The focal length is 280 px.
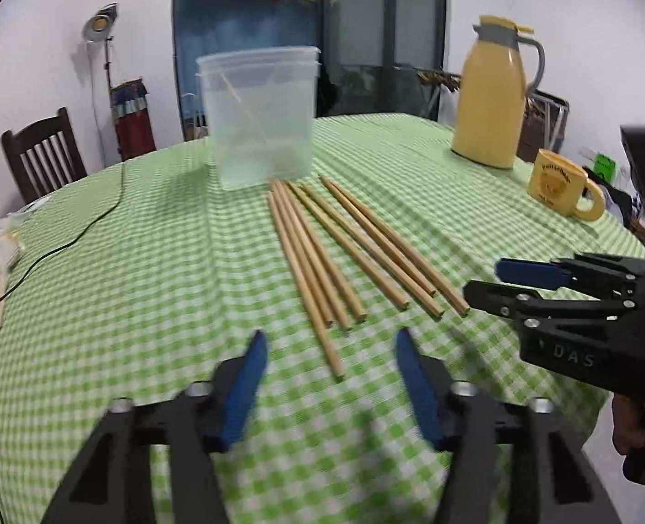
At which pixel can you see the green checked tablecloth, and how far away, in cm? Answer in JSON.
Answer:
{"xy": [150, 277], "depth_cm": 21.3}

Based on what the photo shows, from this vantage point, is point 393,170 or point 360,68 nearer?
point 393,170

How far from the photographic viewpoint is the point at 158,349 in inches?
6.20

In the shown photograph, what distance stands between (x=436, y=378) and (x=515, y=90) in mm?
532

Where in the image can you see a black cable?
[82,232]

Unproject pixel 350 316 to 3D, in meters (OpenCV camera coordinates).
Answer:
(0.019, 0.036, 0.184)

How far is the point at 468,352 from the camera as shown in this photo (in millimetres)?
156

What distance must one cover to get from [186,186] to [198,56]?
2889mm

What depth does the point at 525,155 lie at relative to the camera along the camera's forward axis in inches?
62.86

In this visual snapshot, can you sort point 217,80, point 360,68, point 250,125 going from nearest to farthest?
point 217,80, point 250,125, point 360,68

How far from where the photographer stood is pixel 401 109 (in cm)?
229.2

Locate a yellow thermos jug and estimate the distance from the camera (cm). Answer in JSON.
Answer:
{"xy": [493, 98], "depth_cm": 37.1}

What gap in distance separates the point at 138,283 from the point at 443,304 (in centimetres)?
24.8

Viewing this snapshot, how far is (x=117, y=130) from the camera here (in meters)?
1.16

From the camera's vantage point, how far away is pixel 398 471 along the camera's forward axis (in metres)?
0.10

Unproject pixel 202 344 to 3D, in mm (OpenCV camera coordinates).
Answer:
(-77, 53, 164)

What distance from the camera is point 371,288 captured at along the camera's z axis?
203 millimetres

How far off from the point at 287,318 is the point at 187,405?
118mm

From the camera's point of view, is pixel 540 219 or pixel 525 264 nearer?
pixel 525 264

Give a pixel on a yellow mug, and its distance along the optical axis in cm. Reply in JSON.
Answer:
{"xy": [557, 183], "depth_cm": 29.2}

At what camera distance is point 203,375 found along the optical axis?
14.6 cm

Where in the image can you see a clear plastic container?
(260, 116)
